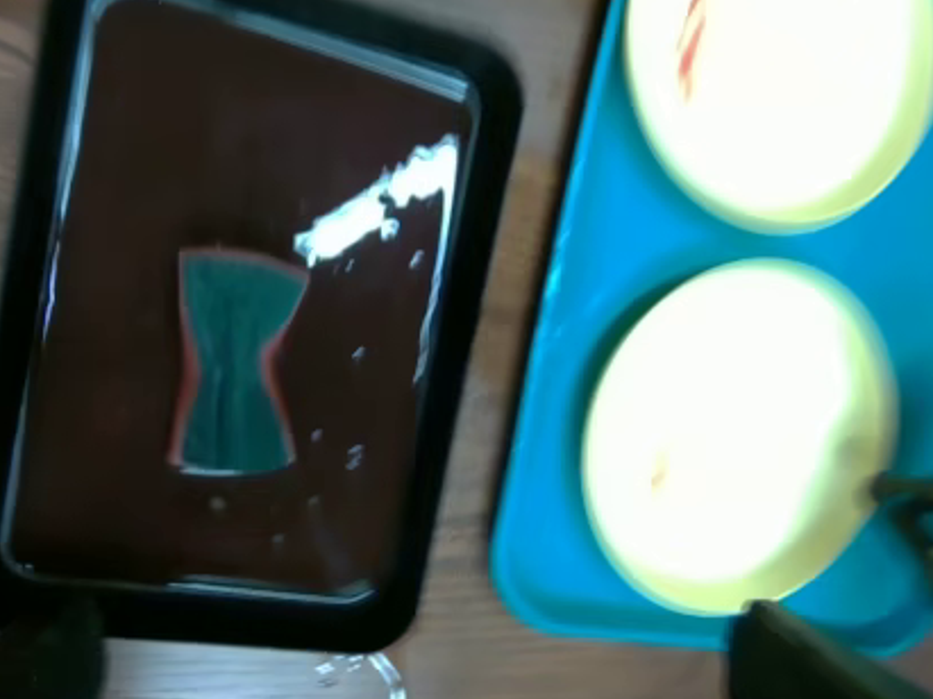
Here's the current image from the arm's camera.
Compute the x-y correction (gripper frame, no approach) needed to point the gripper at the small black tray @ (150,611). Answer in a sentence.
To center the small black tray @ (150,611) on the tool axis, the gripper moves 4.6in to the left and 6.6in down.
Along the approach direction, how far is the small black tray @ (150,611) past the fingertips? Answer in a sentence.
Counting only the direction the gripper points, the small black tray is ahead of the jaw tips by 6.9in.
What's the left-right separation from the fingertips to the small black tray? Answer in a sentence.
For the fingers to line up with the small black tray, the hand should shift 4.6in to the left.
